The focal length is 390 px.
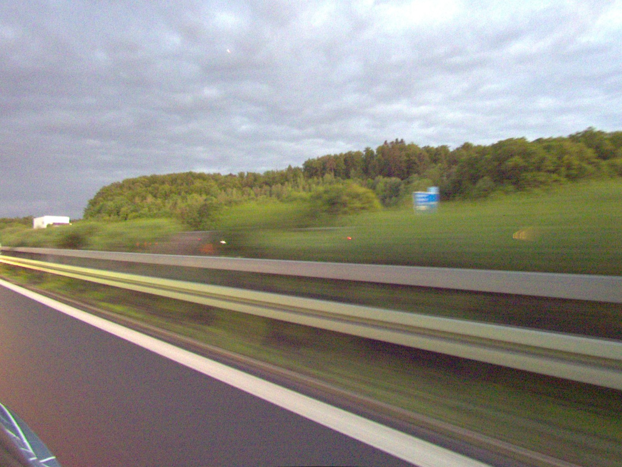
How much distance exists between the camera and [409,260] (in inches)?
160

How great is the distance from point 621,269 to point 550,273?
0.56 metres

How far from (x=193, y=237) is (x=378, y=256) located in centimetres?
823

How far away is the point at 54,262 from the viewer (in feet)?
46.1

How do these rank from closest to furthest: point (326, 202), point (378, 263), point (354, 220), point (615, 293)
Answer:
point (615, 293) → point (378, 263) → point (354, 220) → point (326, 202)

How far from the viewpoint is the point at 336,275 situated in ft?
14.6

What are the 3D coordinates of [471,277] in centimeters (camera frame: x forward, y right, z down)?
(341, 143, 38)

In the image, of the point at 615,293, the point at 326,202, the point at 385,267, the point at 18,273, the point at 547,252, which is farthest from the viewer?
the point at 326,202

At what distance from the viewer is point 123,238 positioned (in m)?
11.3

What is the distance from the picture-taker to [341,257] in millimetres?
4595

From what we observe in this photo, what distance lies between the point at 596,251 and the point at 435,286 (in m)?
1.30

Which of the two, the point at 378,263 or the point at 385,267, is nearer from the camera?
the point at 385,267

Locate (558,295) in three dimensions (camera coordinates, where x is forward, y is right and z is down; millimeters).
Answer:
(2899, 1889, 460)

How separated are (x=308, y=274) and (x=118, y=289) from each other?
738 cm

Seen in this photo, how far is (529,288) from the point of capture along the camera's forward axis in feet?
9.99

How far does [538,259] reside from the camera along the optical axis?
3.16 metres

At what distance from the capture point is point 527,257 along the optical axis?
10.5 feet

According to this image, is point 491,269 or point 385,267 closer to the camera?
point 491,269

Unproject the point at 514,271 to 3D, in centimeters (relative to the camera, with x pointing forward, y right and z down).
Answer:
(321, 172, 31)

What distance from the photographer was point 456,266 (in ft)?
12.6

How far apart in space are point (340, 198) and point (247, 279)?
72.0 metres

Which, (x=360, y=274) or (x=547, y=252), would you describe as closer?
(x=547, y=252)

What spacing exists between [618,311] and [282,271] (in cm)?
353
